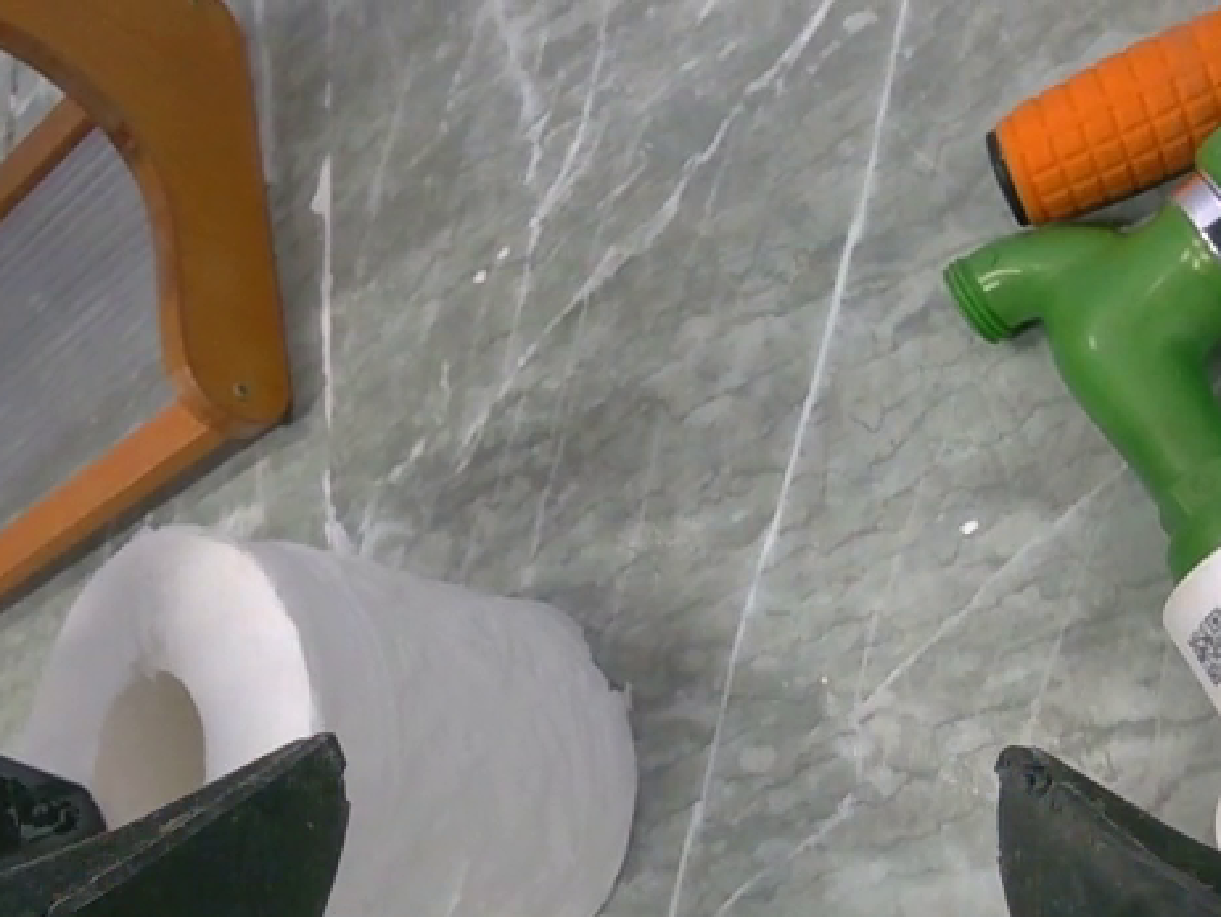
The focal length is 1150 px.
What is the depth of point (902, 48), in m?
0.281
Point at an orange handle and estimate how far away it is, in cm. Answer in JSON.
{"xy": [1108, 133], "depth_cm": 22.5}
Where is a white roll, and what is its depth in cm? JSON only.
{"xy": [244, 643], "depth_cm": 22.3}
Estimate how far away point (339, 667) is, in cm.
22.0
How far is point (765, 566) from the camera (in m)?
0.282
